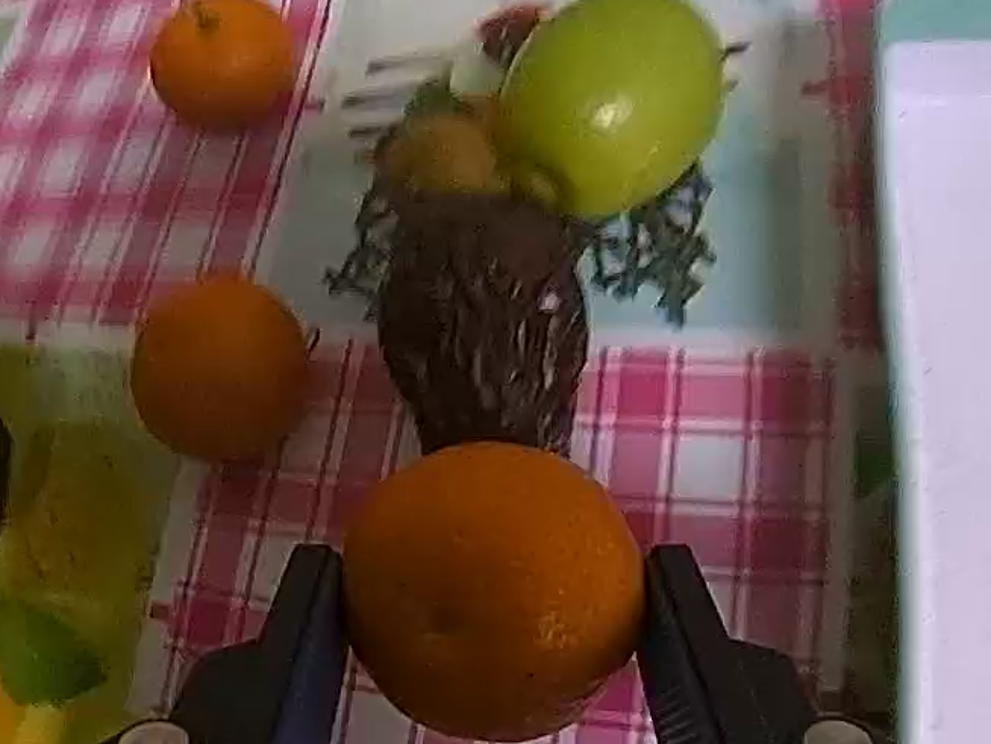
- In a camera frame with z pointing forward, is the z-offset from the small round brownish-yellow fruit at pixel 221,353 to the large orange at pixel 490,565 positive or negative?
A) positive
B) negative
- B) negative
- If the robot grabbed the small round brownish-yellow fruit at pixel 221,353 when it meant to grab the large orange at pixel 490,565, did it err to the left or right?
A) left
B) right
- A) left
- If a spotlight crossed the photo starting at the left edge, would it light the small round brownish-yellow fruit at pixel 221,353 after or before lighting the centre?
A) before
B) after
- A) before
- Turn the image a quarter turn counterclockwise. Which of the large orange at pixel 490,565 or the small round brownish-yellow fruit at pixel 221,353 would then be further right?
A) the large orange
B) the small round brownish-yellow fruit
- A) the large orange
